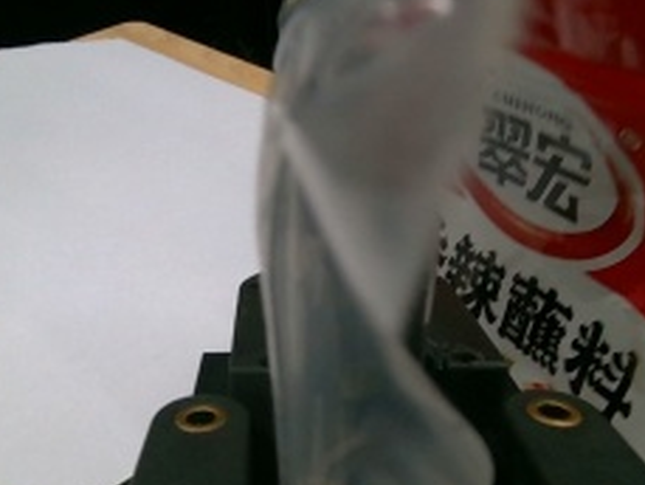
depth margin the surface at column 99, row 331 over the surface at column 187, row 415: 0.261 m
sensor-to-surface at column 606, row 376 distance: 0.178 m
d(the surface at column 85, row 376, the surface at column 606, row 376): 0.244 m
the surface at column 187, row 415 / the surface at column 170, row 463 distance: 0.010 m
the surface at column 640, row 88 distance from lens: 0.142 m
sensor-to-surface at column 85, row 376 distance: 0.308 m
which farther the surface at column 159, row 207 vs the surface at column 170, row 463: The surface at column 159, row 207
